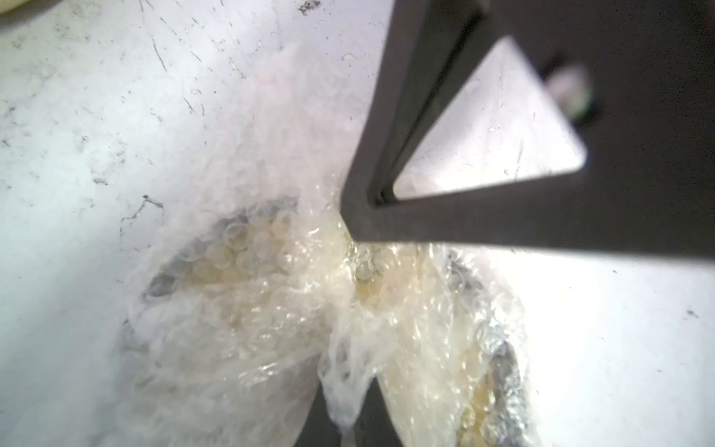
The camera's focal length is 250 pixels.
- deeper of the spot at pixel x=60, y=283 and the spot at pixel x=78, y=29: spot at pixel x=78, y=29
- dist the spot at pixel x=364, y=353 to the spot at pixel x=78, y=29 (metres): 0.210
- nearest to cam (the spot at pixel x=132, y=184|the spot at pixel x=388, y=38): spot at pixel x=388, y=38
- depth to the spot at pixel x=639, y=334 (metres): 0.113
